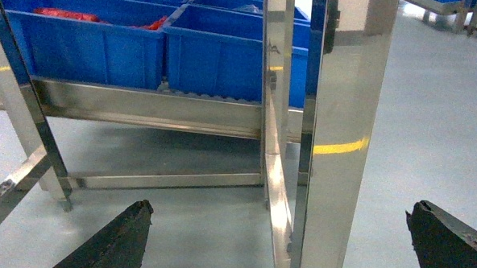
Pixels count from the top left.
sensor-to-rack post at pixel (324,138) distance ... 0.210 m
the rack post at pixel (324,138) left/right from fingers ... right 0.038 m
